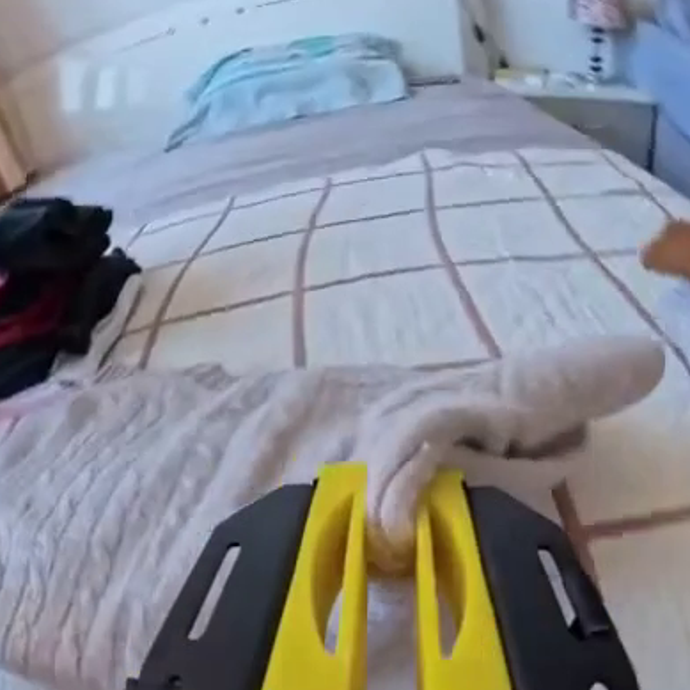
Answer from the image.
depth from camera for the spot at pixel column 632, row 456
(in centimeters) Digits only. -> 35.2
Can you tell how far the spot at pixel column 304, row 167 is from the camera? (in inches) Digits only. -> 45.9
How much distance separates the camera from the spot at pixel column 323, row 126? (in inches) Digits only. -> 59.9
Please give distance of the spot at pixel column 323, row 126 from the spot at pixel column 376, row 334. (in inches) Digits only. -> 46.8
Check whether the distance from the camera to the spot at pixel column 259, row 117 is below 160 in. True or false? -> true
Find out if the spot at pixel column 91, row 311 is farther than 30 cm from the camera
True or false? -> true
